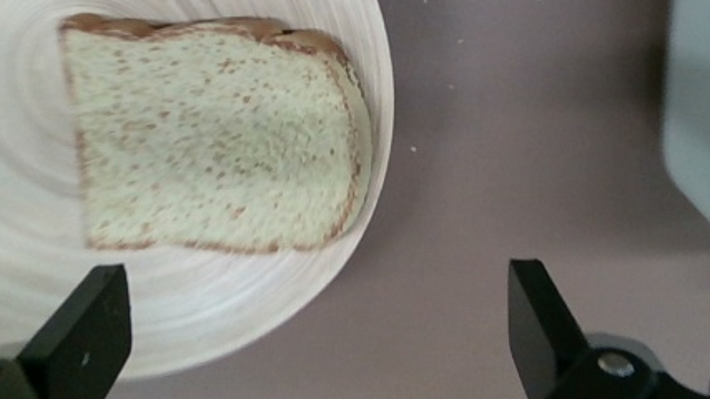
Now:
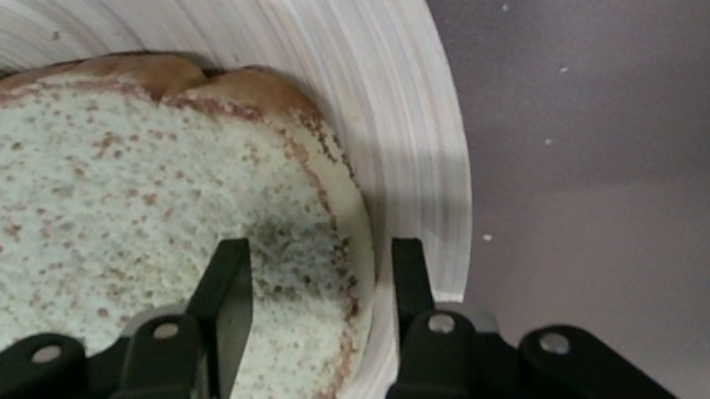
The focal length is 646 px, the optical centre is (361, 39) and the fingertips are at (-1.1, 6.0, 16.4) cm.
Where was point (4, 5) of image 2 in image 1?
out of view
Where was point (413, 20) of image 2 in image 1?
[368, 3]
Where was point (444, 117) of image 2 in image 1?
[382, 67]
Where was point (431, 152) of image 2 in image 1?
[376, 89]
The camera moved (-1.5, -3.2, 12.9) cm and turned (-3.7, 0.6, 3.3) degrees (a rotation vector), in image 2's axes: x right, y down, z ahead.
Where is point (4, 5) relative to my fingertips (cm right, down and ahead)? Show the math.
Same point in image 1: out of view, so can't triangulate
Depth ≈ 17.2 cm
Right of the camera = (x - centre x) × depth / focal length = (4 - 361) × 17.2 / 646 = -9.5 cm
Down from the camera = (y - centre y) × depth / focal length = (5 - 39) × 17.2 / 646 = -0.9 cm
Offset = (right, down, depth) - fingertips = (-9.5, -0.9, 17.2) - (-1.1, 6.0, 16.4) = (-8.4, -6.9, 0.8) cm
If I closed now, would that point be between the fingertips? no
